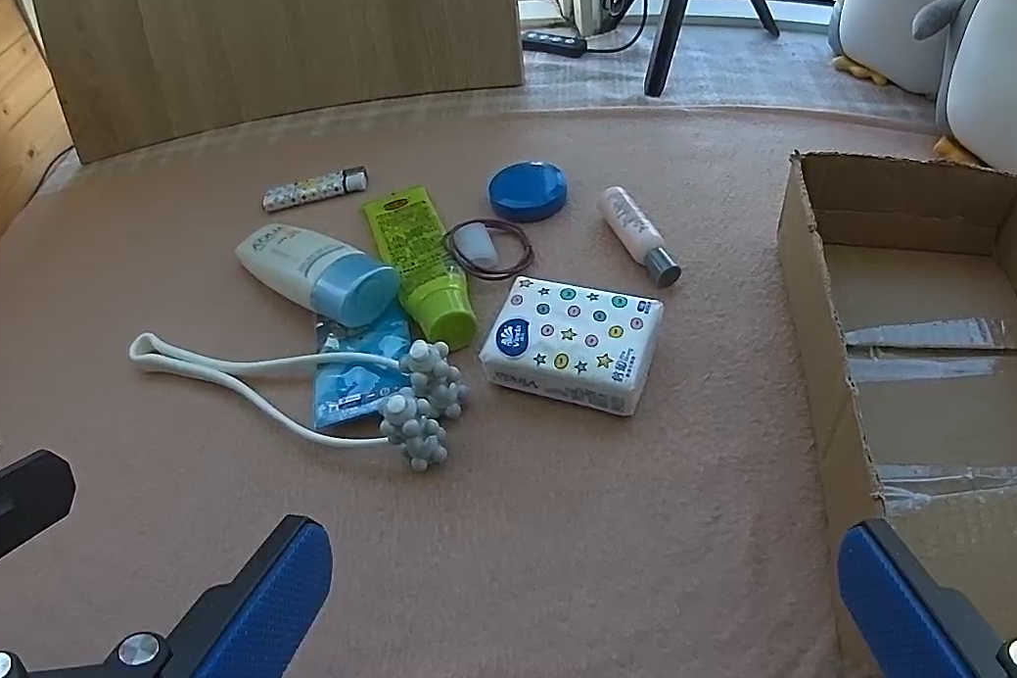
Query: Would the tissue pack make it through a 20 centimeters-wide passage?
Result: Yes.
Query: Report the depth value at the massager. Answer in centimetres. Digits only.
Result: 25.4
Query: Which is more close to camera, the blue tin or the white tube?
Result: white tube
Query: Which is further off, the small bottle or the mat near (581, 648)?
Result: small bottle
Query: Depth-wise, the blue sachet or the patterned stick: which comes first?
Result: blue sachet
